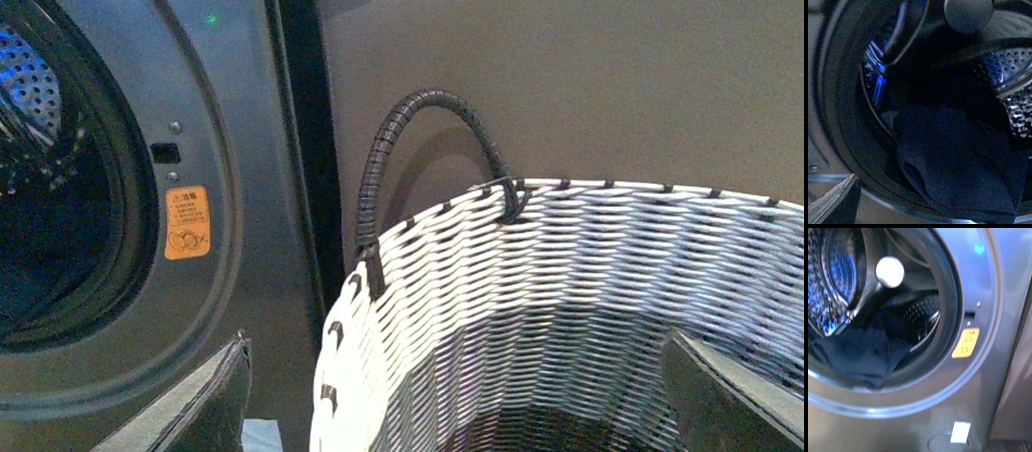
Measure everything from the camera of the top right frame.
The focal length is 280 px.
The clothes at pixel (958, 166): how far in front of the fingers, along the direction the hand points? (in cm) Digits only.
24.6
